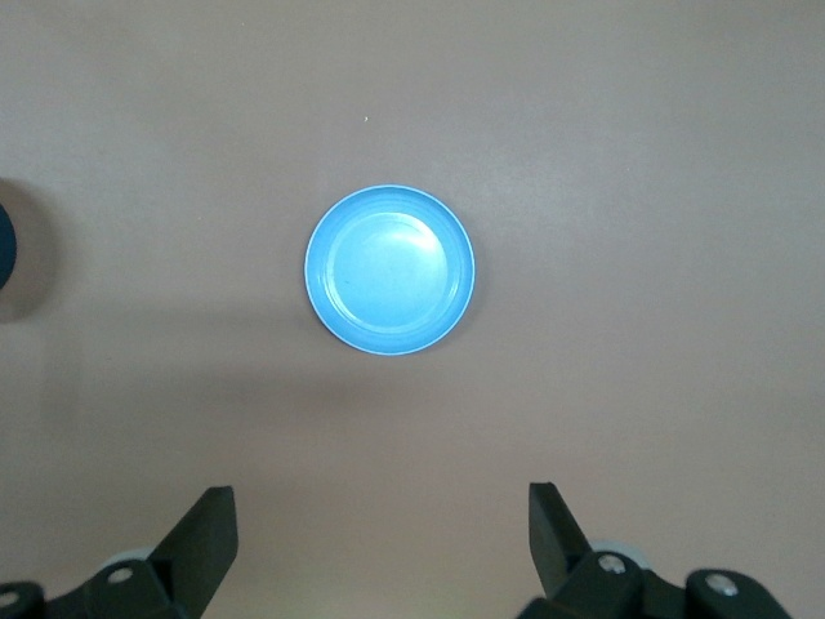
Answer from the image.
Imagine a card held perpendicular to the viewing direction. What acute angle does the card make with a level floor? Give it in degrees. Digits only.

7

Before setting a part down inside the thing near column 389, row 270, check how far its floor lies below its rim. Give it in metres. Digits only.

0.015

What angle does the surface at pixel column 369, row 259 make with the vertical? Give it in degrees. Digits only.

89

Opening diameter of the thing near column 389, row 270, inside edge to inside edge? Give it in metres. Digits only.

0.182

